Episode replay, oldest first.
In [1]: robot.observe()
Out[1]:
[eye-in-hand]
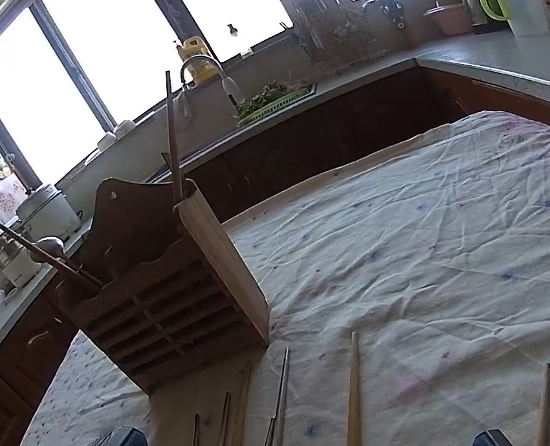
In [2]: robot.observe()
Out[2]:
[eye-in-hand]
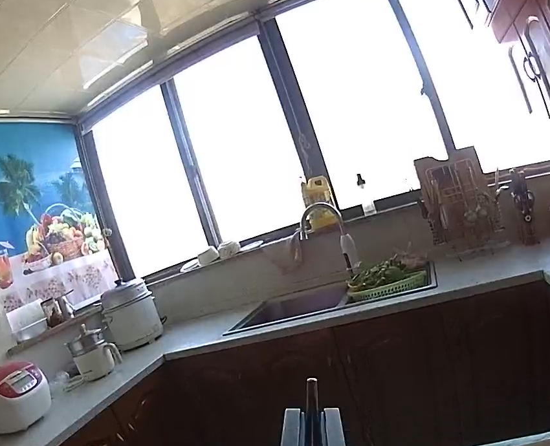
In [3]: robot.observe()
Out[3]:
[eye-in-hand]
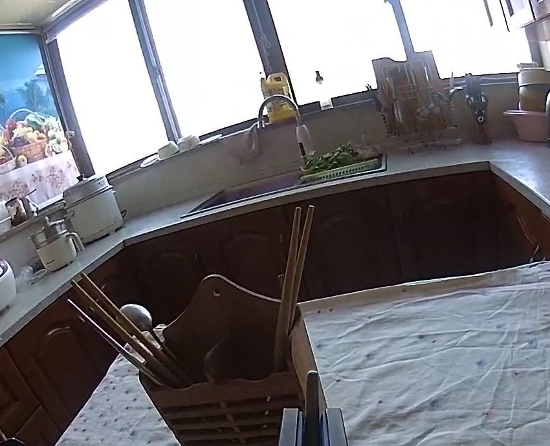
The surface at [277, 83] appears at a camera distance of 1.8 m.
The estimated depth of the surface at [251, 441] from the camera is 0.3 m.
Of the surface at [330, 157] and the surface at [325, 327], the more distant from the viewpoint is the surface at [330, 157].
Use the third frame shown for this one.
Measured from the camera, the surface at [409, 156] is 1.5 m away.
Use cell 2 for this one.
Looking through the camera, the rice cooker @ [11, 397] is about 1.0 m away.
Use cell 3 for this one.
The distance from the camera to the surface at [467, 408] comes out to 0.3 m.
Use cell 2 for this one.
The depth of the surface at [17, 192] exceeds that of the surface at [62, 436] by 0.9 m.
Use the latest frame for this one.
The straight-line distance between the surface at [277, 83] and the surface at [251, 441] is 1.8 m.
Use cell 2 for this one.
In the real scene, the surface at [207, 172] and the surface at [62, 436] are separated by 1.6 m, point to point.
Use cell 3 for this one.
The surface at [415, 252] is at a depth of 1.3 m.
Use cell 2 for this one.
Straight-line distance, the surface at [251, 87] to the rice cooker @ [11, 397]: 1.8 m.
